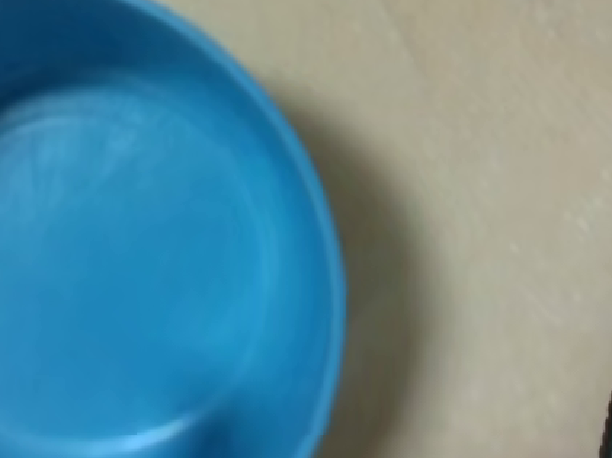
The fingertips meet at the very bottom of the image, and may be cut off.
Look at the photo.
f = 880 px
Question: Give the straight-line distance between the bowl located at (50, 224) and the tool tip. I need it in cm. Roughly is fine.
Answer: It measures 9 centimetres.

